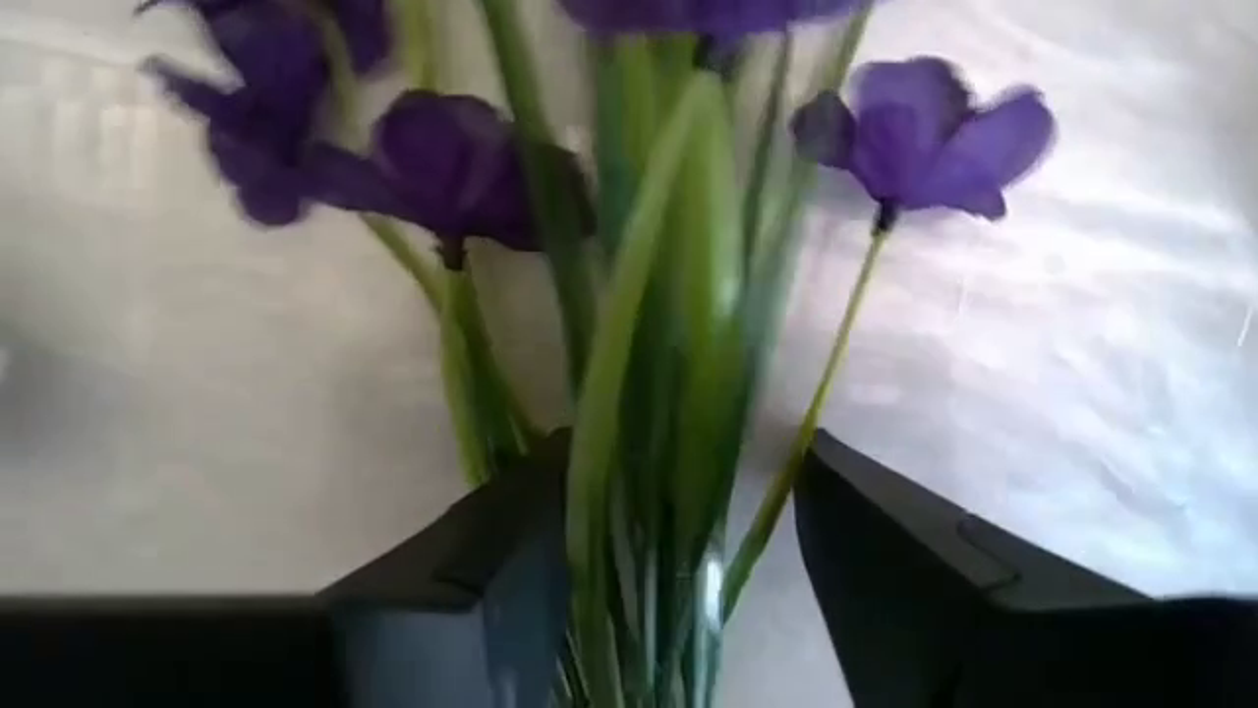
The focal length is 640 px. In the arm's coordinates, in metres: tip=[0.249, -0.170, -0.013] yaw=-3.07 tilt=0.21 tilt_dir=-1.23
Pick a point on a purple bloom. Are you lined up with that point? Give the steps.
Purple bloom: at (439, 177)
Going straight down, the gripper lands at: (686, 457)
Error right in the image ≈ -0.038 m
Error up in the image ≈ 0.045 m
Image right, in the arm's axes = (cos(yaw), sin(yaw)) = (cos(-3.07), sin(-3.07)) = (-0.997, -0.072)
Image up, in the arm's axes = (-sin(yaw), cos(yaw)) = (0.072, -0.997)
Move = error right × image right + error up × image up = -0.038 × (-0.997, -0.072) + 0.045 × (0.072, -0.997) = (0.041, -0.042) m
Target = tip + move = (0.249, -0.170) + (0.041, -0.042) = (0.290, -0.212) m
Distance to move = √(0.041² + (-0.042)²) = 0.059 m
Lined up (within 0.02 m)? 0.059 ≥ 0.02, so no
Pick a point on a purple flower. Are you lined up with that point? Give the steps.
Purple flower: at (932, 150)
Going straight down, the gripper lands at: (686, 457)
Error right in the image ≈ 0.036 m
Error up in the image ≈ 0.050 m
Image right, in the arm's axes = (cos(yaw), sin(yaw)) = (cos(-3.07), sin(-3.07)) = (-0.997, -0.072)
Image up, in the arm's axes = (-sin(yaw), cos(yaw)) = (0.072, -0.997)
Move = error right × image right + error up × image up = 0.036 × (-0.997, -0.072) + 0.050 × (0.072, -0.997) = (-0.032, -0.052) m
Target = tip + move = (0.249, -0.170) + (-0.032, -0.052) = (0.217, -0.222) m
Distance to move = √((-0.032)² + (-0.052)²) = 0.061 m
Lined up (within 0.02 m)? 0.061 ≥ 0.02, so no
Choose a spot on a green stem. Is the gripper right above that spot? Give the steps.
Green stem: at (783, 482)
Going straight down, the gripper lands at: (686, 457)
Error right in the image ≈ 0.016 m
Error up in the image ≈ -0.003 m
Image right, in the arm's axes = (cos(yaw), sin(yaw)) = (cos(-3.07), sin(-3.07)) = (-0.997, -0.072)
Image up, in the arm's axes = (-sin(yaw), cos(yaw)) = (0.072, -0.997)
Move = error right × image right + error up × image up = 0.016 × (-0.997, -0.072) + (-0.003) × (0.072, -0.997) = (-0.016, 0.002) m
Target = tip + move = (0.249, -0.170) + (-0.016, 0.002) = (0.233, -0.168) m
Distance to move = √((-0.016)² + 0.002²) = 0.016 m
Lined up (within 0.02 m)? 0.016 < 0.02, so yes
